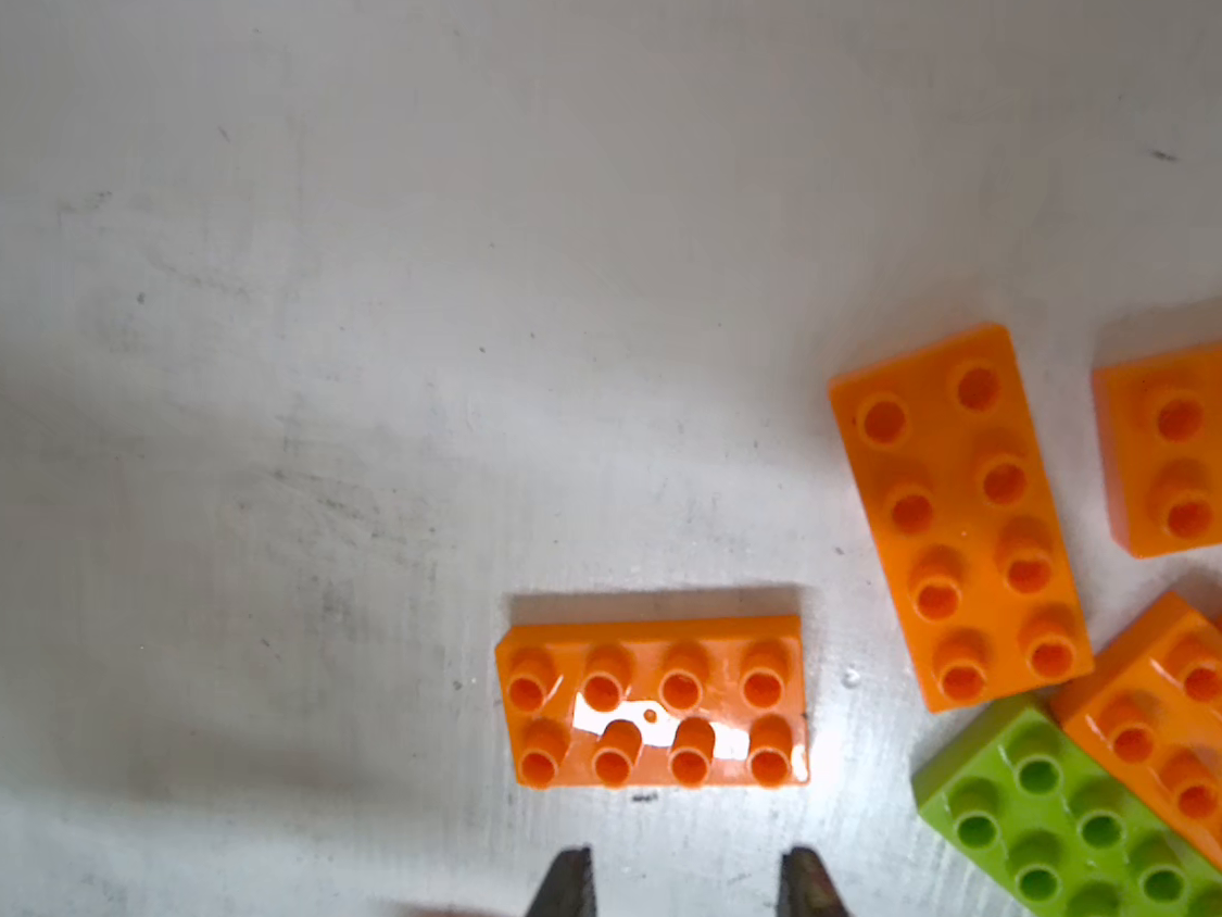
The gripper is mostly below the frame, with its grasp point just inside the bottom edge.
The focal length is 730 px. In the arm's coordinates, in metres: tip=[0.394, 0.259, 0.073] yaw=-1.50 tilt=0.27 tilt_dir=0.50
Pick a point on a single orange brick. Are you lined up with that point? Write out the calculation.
Single orange brick: at (651, 704)
Going straight down, the gripper lands at: (706, 697)
Gap right in the image ≈ -0.011 m
Gap up in the image ≈ -0.003 m
Image right, in the arm's axes = (cos(yaw), sin(yaw)) = (cos(-1.50), sin(-1.50)) = (0.071, -0.997)
Image up, in the arm's axes = (-sin(yaw), cos(yaw)) = (0.997, 0.071)
Move = gap right · image right + gap up · image up = -0.011 · (0.071, -0.997) + (-0.003) · (0.997, 0.071) = (-0.004, 0.011) m
Target = tip + move = (0.394, 0.259) + (-0.004, 0.011) = (0.390, 0.270) m
Distance to move = √((-0.004)² + 0.011²) = 0.012 m
Lined up (within 0.02 m)? 0.012 < 0.02, so yes
